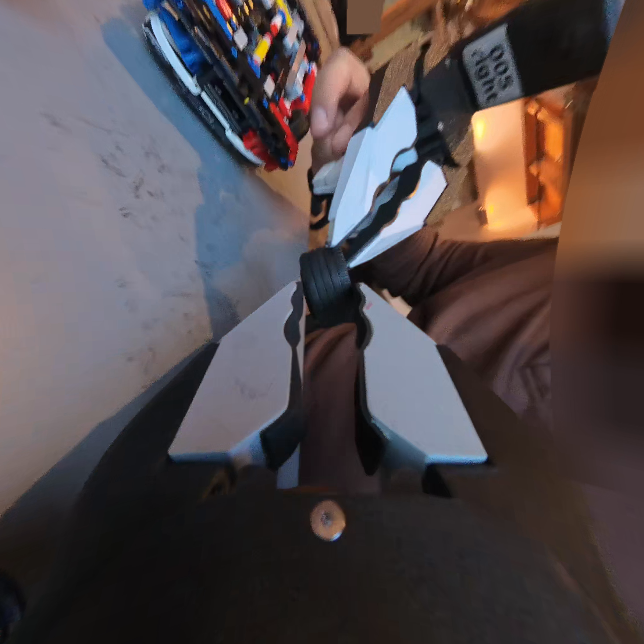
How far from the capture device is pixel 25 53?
4.67 inches

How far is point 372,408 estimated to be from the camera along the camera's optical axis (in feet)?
0.242

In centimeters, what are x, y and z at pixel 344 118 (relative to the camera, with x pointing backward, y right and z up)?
(-19.8, 1.6, 13.9)

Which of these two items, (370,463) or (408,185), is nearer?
(370,463)

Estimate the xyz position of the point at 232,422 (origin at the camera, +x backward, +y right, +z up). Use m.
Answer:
(-0.071, -0.021, -0.024)

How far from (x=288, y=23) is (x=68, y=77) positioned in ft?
0.873

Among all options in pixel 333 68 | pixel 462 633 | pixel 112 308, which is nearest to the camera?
pixel 462 633

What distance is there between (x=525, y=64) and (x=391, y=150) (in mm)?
91

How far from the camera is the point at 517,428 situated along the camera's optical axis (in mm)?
68

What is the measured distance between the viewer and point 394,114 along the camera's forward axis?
157mm

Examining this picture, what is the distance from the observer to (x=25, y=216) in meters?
0.102

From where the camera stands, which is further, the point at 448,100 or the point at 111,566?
the point at 448,100

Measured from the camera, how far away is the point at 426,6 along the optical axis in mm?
2853

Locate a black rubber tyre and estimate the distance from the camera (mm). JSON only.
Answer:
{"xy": [323, 279], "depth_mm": 143}

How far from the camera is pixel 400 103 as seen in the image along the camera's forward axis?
0.160m

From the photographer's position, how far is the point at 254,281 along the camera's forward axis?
0.212m

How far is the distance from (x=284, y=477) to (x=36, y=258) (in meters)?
0.150

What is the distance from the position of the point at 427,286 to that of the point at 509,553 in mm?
410
